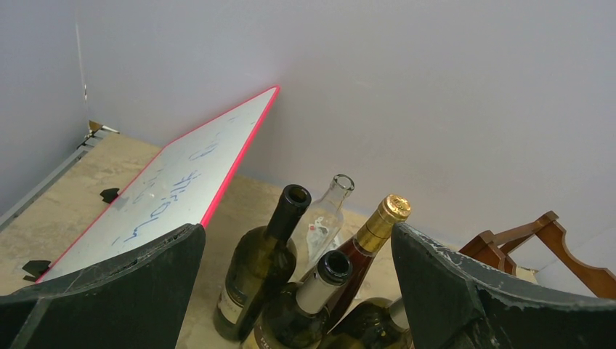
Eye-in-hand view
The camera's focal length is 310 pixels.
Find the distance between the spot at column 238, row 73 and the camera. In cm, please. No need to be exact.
55

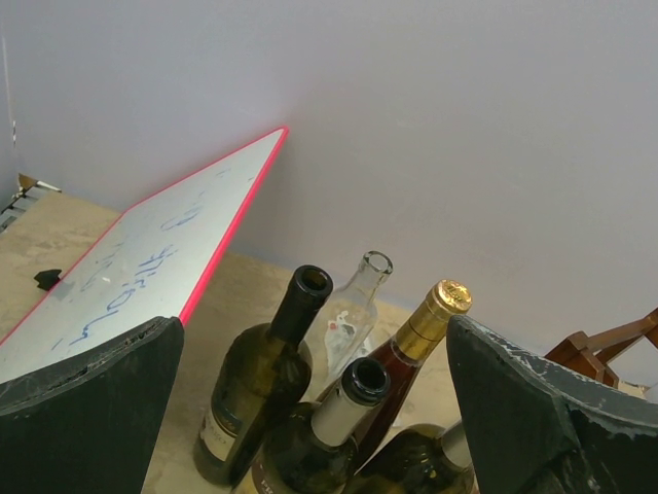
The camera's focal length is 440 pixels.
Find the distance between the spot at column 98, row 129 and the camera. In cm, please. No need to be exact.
61

